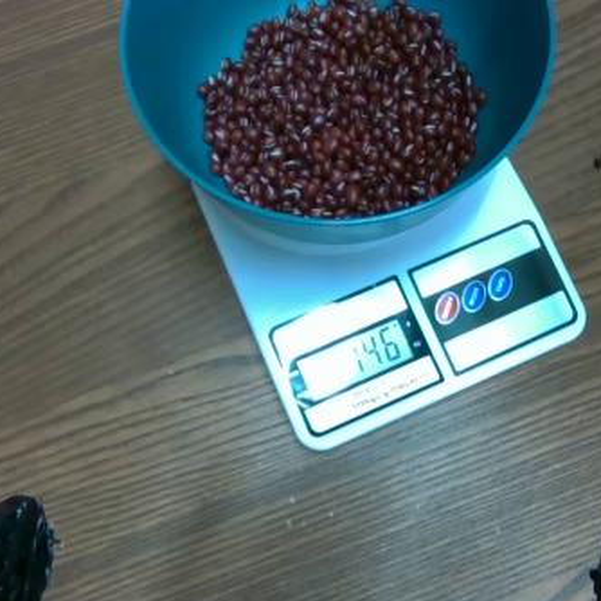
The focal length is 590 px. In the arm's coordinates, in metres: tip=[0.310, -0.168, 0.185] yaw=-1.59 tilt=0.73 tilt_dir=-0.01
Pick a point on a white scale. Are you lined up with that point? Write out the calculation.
White scale: at (394, 317)
Where the gripper would land if lowered vertically: (337, 504)
Error right in the image ≈ 0.027 m
Error up in the image ≈ 0.086 m
Image right, in the arm's axes = (cos(yaw), sin(yaw)) = (cos(-1.59), sin(-1.59)) = (-0.019, -1.000)
Image up, in the arm's axes = (-sin(yaw), cos(yaw)) = (1.000, -0.019)
Move = error right · image right + error up · image up = 0.027 · (-0.019, -1.000) + 0.086 · (1.000, -0.019) = (0.085, -0.029) m
Target = tip + move = (0.310, -0.168) + (0.085, -0.029) = (0.395, -0.197) m
Length of the move = √(0.085² + (-0.029)²) = 0.090 m
Lined up (within 0.02 m)? 0.090 ≥ 0.02, so no
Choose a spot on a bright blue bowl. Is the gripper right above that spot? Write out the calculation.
Bright blue bowl: at (182, 35)
Where the gripper would land if lowered vertically: (337, 504)
Error right in the image ≈ -0.069 m
Error up in the image ≈ 0.201 m
Image right, in the arm's axes = (cos(yaw), sin(yaw)) = (cos(-1.59), sin(-1.59)) = (-0.019, -1.000)
Image up, in the arm's axes = (-sin(yaw), cos(yaw)) = (1.000, -0.019)
Move = error right · image right + error up · image up = -0.069 · (-0.019, -1.000) + 0.201 · (1.000, -0.019) = (0.202, 0.065) m
Target = tip + move = (0.310, -0.168) + (0.202, 0.065) = (0.512, -0.103) m
Length of the move = √(0.202² + 0.065²) = 0.212 m
Lined up (within 0.02 m)? 0.212 ≥ 0.02, so no
